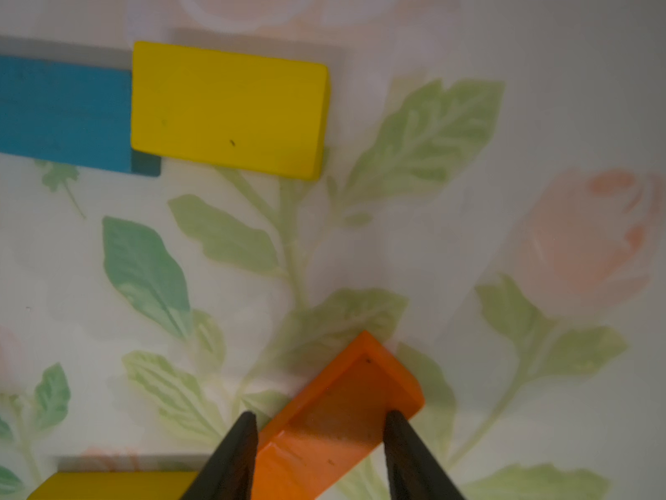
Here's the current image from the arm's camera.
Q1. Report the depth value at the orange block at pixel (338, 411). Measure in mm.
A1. around 94 mm

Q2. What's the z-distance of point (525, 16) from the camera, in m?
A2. around 0.085 m

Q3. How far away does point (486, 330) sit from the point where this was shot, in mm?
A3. around 103 mm

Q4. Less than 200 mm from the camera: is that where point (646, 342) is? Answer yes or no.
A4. yes

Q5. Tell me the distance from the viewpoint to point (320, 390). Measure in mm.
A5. around 95 mm

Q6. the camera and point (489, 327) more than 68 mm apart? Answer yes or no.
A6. yes

